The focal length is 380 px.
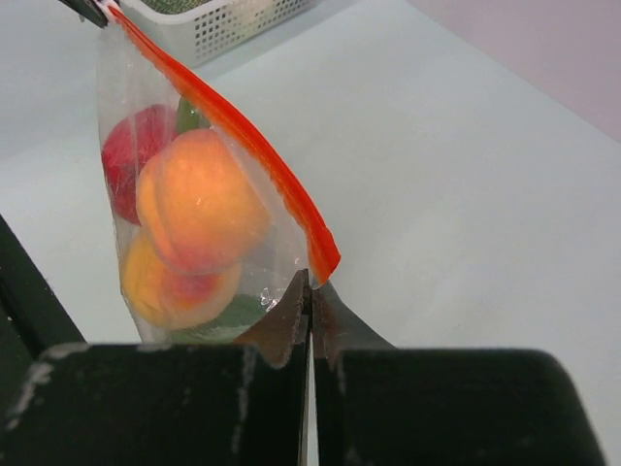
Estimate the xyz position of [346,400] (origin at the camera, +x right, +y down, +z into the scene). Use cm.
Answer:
(0.3, 1.5, 3.4)

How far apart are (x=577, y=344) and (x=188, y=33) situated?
58.7 centimetres

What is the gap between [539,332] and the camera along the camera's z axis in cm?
40.9

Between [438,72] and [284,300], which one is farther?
[438,72]

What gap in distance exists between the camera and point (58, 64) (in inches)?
20.94

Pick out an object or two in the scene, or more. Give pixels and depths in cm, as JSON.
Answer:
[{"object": "tray", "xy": [233, 24], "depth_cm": 52.5}]

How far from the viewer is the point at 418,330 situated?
399 mm

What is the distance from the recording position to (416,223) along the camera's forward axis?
18.09 inches

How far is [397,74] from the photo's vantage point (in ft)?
1.907

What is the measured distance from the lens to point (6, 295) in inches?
15.01

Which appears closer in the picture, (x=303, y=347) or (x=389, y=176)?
(x=303, y=347)

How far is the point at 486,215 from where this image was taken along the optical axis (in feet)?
1.555

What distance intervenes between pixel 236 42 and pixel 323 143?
219mm

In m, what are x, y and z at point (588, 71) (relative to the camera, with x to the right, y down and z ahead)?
(0.388, -0.233, 0.532)

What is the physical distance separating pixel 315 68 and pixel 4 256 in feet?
1.523

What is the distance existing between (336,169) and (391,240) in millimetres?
117

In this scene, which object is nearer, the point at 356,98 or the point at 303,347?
the point at 303,347

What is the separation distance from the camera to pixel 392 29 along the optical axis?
632 mm
